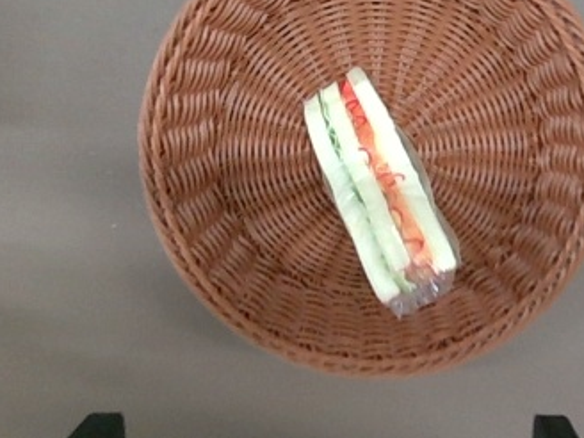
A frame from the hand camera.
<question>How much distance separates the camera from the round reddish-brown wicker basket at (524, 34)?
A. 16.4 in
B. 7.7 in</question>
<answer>A</answer>
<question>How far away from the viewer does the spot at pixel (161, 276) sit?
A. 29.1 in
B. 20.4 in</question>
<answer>B</answer>
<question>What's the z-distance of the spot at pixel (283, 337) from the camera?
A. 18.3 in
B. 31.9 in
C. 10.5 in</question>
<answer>A</answer>
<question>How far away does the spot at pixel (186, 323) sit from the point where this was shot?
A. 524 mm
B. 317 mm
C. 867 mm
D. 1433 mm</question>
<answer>A</answer>
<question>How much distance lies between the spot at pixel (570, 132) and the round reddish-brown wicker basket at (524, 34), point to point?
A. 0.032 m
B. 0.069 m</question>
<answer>B</answer>
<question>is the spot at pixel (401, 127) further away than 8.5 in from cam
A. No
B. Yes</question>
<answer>B</answer>
